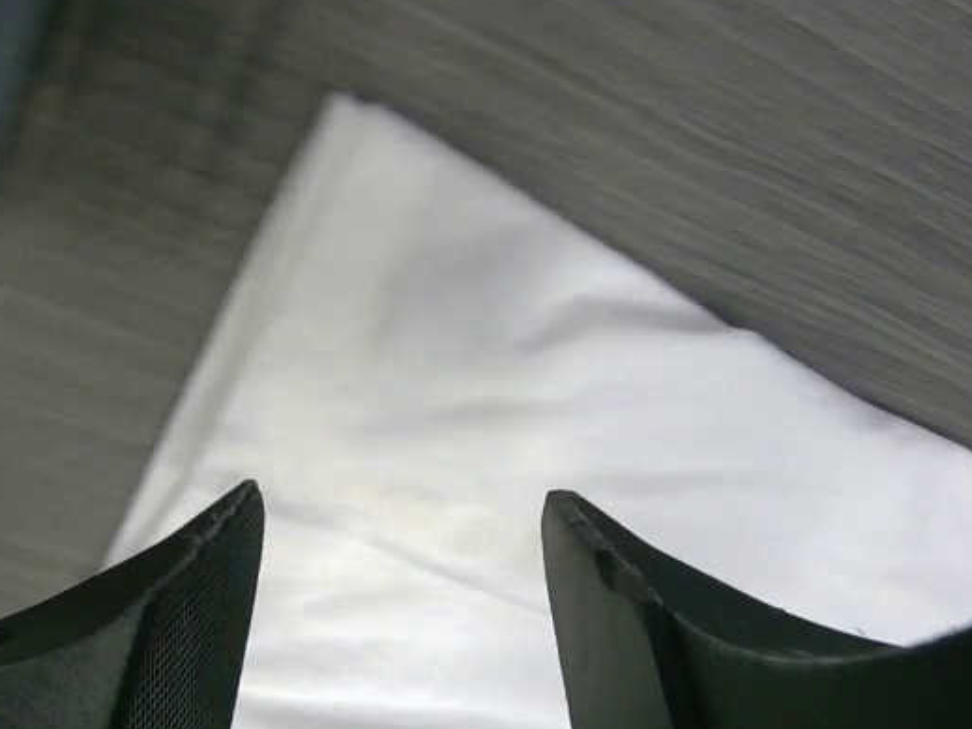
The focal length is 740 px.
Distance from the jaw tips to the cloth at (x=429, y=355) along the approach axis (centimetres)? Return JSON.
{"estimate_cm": 7.7}
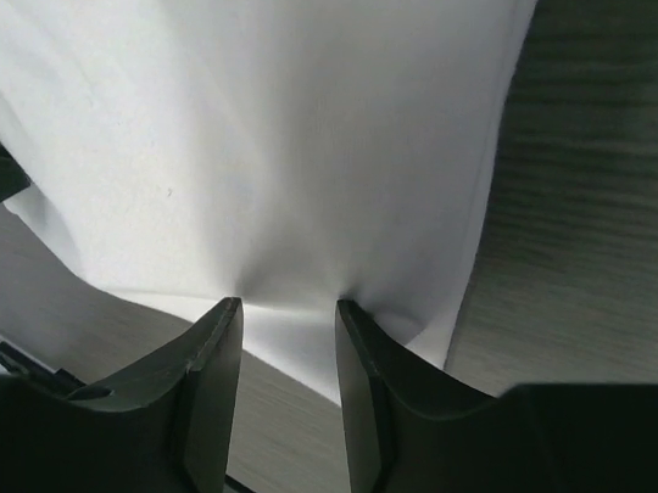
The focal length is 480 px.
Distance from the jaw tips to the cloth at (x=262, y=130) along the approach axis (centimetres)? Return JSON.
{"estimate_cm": 2.4}
